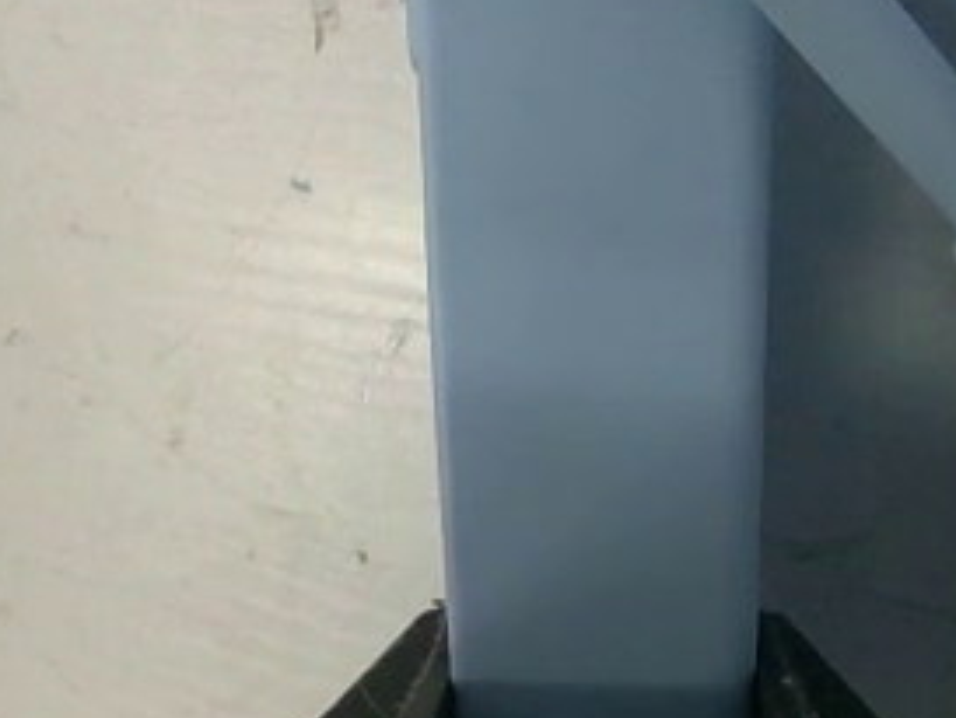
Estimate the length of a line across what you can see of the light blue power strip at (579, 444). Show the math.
Real size: about 2.6 cm
Opposite edges: (443, 454), (757, 433)
Apparent size = sqrt((757 - 443)^2 + (454 - 433)^2) = 315 px
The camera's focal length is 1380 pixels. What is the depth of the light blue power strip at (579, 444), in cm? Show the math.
Distance from the camera = focal length * real size / apparent size = 1380 * 2.6 / 315 = 11.4 cm
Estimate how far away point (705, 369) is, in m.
0.11
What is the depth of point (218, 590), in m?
0.18
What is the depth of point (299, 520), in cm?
17.4
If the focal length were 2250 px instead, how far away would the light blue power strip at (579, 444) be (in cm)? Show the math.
Distance from the camera = focal length * real size / apparent size = 2250 * 2.6 / 315 = 18.6 cm
